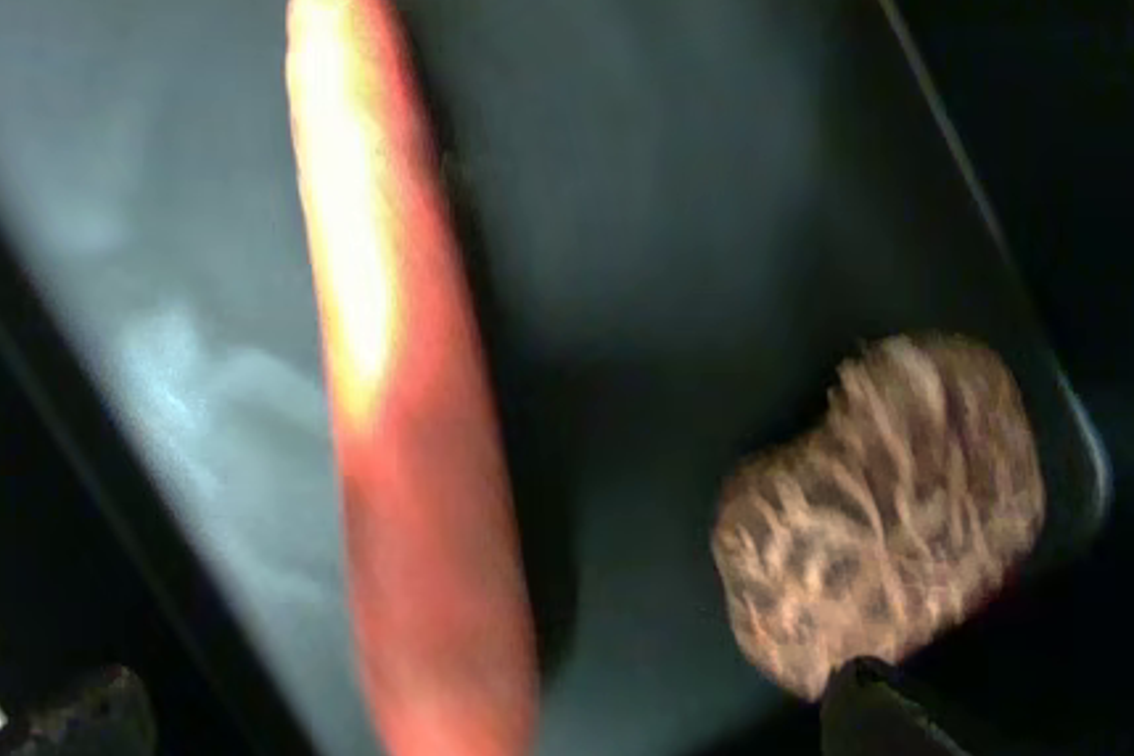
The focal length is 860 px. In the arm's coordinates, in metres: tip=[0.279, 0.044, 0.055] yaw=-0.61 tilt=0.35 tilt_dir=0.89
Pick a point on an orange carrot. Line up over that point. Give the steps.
Orange carrot: pixel (442, 625)
Spot straight below the gripper: (473, 578)
Gap right in the picture ≈ -0.005 m
Gap up in the picture ≈ -0.007 m
Picture right, in the arm's axes = (cos(yaw), sin(yaw)) = (cos(-0.61), sin(-0.61)) = (0.820, -0.573)
Picture up, in the arm's axes = (-sin(yaw), cos(yaw)) = (0.573, 0.820)
Move = gap right × picture right + gap up × picture up = -0.005 × (0.820, -0.573) + (-0.007) × (0.573, 0.820) = (-0.008, -0.003) m
Target = tip + move = (0.279, 0.044) + (-0.008, -0.003) = (0.271, 0.041) m
Length of the move = √((-0.008)² + (-0.003)²) = 0.009 m
Lined up before moving (within 0.02 m)? 0.009 < 0.02, so yes
